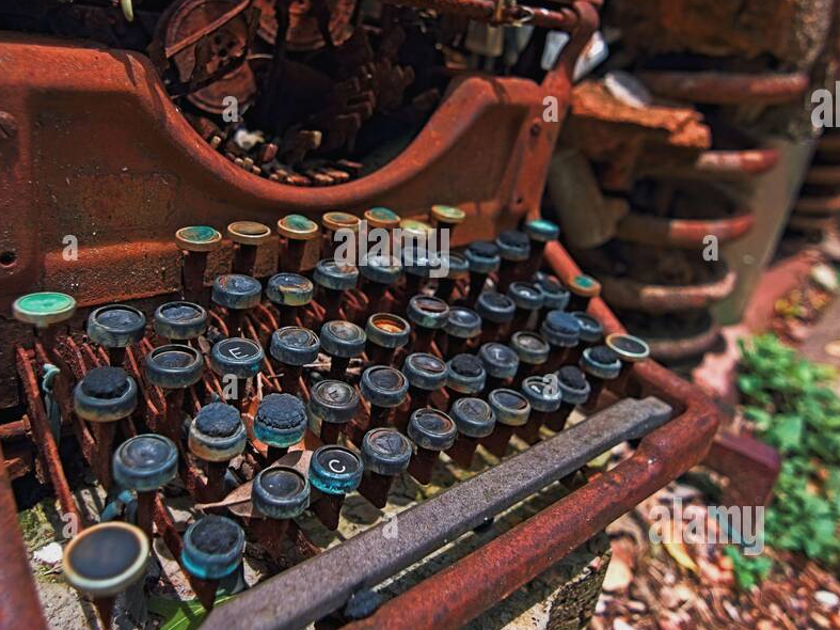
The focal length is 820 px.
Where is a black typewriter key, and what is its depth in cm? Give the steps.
Location: (216, 445)
Edges: (209, 500), (221, 403)
Apparent size = sqrt((221 - 209)^2 + (500 - 403)^2) = 98 px
Physical size ≈ 2.4 cm
Depth = focal length * physical size / apparent size = 820 * 2.4 / 98 = 20.1 cm
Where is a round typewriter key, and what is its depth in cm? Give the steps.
Location: (104, 413)
Edges: (104, 486), (108, 366)
Apparent size = sqrt((108 - 104)^2 + (486 - 366)^2) = 120 px
Physical size ≈ 2.9 cm
Depth = focal length * physical size / apparent size = 820 * 2.9 / 120 = 19.8 cm
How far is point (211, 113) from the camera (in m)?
0.267
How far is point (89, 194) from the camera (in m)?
0.221
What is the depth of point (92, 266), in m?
0.227
